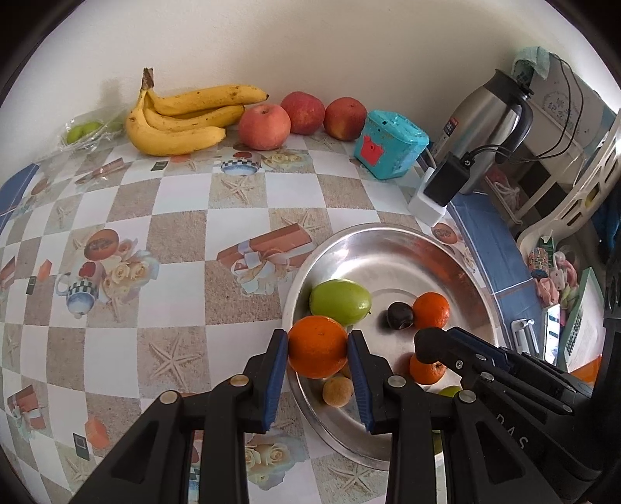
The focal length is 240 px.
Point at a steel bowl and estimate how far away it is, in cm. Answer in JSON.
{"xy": [398, 263], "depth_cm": 24.8}
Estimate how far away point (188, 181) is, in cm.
23.8
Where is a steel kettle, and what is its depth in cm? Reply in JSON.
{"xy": [469, 130], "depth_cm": 30.2}
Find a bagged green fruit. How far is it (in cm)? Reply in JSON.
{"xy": [341, 300], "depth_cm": 18.1}
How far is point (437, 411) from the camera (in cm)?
6.3
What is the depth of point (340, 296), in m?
0.182
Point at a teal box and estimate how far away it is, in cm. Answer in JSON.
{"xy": [389, 145], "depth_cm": 27.1}
